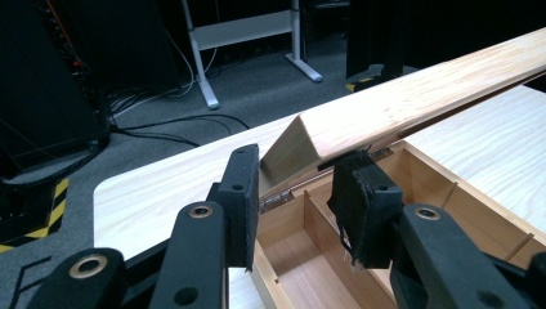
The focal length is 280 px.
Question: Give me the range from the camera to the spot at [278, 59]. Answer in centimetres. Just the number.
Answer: 235

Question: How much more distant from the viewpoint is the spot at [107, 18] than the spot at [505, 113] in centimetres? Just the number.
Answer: 120

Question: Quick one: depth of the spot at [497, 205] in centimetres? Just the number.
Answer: 26

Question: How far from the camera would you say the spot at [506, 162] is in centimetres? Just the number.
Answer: 40

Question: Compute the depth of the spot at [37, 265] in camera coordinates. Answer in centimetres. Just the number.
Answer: 103

